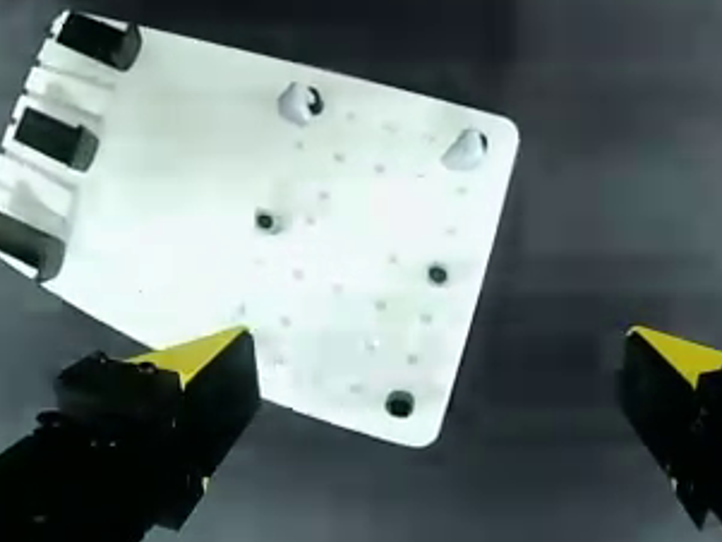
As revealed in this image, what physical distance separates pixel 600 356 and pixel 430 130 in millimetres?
135

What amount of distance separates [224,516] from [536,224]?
22.0cm

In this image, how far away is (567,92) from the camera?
227mm

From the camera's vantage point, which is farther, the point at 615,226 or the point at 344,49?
the point at 344,49

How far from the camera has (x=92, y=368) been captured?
8.1 cm

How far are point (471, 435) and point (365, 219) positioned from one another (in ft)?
0.37

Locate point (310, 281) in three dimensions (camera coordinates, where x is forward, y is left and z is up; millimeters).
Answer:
(233, 23, -5)

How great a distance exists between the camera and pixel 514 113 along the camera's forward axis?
23.0 centimetres

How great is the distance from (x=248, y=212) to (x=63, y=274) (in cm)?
12.1

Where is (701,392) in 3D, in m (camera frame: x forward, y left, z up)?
(0.071, -0.056, -0.024)

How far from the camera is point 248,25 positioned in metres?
0.25

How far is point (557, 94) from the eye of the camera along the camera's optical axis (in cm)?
22.8

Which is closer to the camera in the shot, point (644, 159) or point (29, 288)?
point (644, 159)

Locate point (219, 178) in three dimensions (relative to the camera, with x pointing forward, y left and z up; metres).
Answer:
(0.242, 0.070, 0.043)

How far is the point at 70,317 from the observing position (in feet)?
0.84

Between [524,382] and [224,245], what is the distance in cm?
15.3

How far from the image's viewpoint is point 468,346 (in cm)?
22.8

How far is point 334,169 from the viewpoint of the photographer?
0.23 meters

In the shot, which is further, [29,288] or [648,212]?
[29,288]

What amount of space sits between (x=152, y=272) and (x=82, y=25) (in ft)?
0.47

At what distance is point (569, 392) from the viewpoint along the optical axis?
22.1 cm
